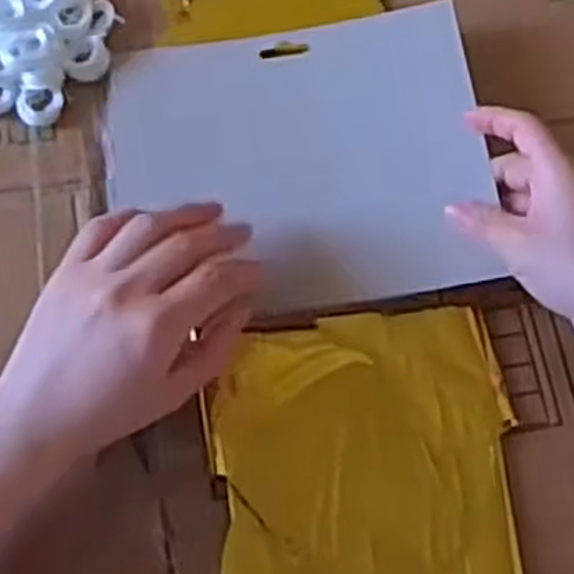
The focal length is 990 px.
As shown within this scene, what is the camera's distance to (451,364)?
0.50m

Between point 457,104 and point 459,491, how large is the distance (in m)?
0.20

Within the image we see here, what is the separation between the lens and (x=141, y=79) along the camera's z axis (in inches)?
21.50

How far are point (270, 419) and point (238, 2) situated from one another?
24.0 cm

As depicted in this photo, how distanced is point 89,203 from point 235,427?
14.1 centimetres

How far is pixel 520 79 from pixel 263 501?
0.909 feet

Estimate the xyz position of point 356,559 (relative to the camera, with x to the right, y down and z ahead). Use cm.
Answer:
(3.2, 12.3, 47.2)

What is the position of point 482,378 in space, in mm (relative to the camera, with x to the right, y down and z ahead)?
(97, 44, 496)

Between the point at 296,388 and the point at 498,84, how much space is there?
0.709 feet

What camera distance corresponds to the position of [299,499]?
480mm

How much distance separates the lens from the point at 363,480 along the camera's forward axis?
0.48m

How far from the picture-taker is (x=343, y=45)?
54.2 cm

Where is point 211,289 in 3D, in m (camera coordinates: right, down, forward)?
(-0.033, 0.000, 0.442)

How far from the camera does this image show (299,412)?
19.37 inches

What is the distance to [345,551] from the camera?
18.62 inches

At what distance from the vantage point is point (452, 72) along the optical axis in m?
0.52

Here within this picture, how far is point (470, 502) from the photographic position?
479 millimetres
